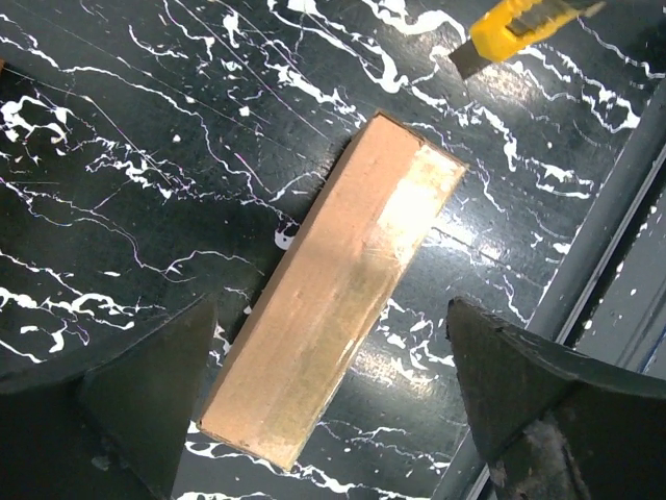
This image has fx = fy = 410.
**which one is more distant the carton at (333, 314) or the knife at (510, 25)**
carton

**For this photo, is the point at (292, 432) or the point at (229, 33) closer to the camera?**
point at (292, 432)

**ok so the point at (222, 202) and the point at (506, 358), which one is further away from the camera in this shot**
point at (222, 202)

**how far apart the point at (506, 358) and the carton at (333, 314)
[centimeters]**
10.7

